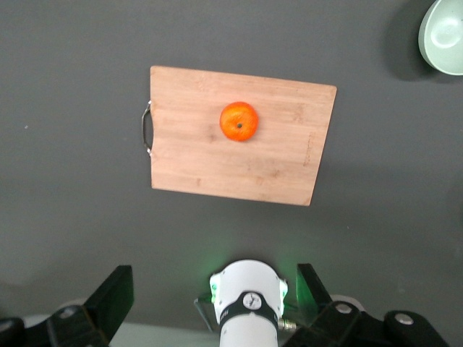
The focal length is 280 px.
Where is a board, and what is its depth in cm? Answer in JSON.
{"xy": [196, 155], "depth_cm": 55.0}
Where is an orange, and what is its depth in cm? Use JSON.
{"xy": [239, 121], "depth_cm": 46.3}
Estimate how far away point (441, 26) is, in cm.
45.3
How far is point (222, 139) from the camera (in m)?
0.534
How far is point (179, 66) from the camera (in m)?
0.499
